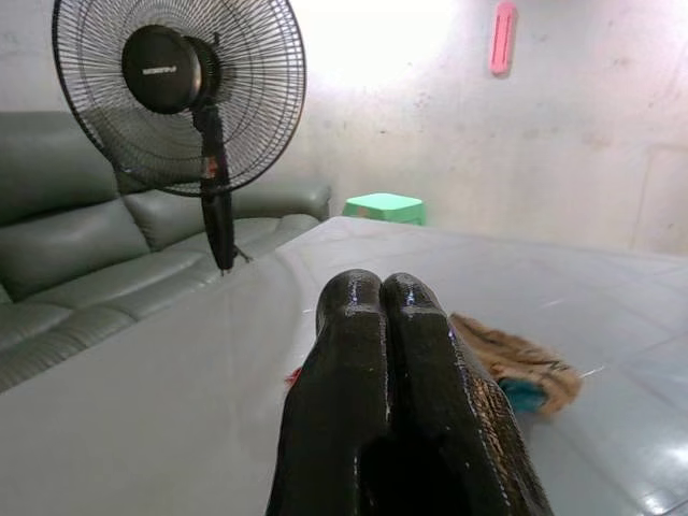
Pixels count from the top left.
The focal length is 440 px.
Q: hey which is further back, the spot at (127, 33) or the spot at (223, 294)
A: The spot at (127, 33)
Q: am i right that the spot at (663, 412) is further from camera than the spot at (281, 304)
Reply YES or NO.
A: NO
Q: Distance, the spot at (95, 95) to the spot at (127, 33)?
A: 121 millimeters
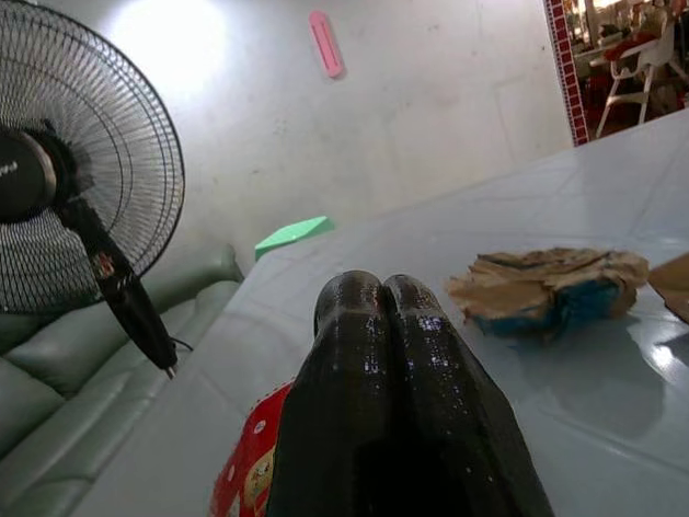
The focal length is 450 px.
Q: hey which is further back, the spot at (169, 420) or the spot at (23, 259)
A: The spot at (23, 259)
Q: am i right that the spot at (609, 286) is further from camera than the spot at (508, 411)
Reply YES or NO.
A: YES
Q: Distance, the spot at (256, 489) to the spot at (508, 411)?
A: 134 millimeters
